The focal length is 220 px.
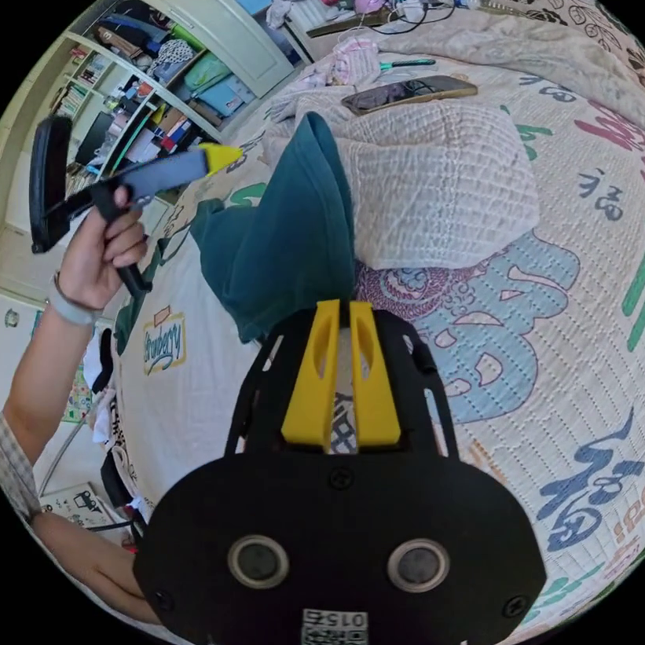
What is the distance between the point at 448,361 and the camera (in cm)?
11.7

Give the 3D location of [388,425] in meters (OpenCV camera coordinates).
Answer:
(0.019, 0.032, 0.062)

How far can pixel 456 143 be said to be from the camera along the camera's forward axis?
0.272 feet

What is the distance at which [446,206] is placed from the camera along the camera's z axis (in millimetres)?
93

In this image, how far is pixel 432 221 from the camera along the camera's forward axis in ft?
0.327

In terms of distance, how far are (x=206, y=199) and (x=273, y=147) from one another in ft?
0.725

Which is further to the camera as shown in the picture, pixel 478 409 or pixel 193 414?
pixel 193 414

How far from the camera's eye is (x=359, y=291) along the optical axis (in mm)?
156

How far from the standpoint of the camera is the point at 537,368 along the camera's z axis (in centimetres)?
8.9

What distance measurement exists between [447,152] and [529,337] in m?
0.116

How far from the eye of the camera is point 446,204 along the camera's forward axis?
9.3 cm

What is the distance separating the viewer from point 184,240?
0.327 meters

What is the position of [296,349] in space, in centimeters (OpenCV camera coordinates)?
(-1.0, 1.1, 8.8)

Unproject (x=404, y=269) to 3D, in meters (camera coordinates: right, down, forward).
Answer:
(0.056, -0.036, 0.142)

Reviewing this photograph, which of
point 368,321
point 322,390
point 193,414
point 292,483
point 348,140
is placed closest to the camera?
point 292,483

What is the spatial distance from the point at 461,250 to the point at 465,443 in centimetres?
11.3

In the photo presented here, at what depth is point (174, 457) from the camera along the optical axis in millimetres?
245

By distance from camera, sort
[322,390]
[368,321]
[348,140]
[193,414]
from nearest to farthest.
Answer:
[322,390], [368,321], [348,140], [193,414]

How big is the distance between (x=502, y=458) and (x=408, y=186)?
0.545 feet

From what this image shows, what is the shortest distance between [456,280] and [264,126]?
1.386 feet

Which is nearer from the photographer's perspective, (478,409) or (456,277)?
(478,409)

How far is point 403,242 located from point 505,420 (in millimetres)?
121

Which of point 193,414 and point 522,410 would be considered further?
point 193,414
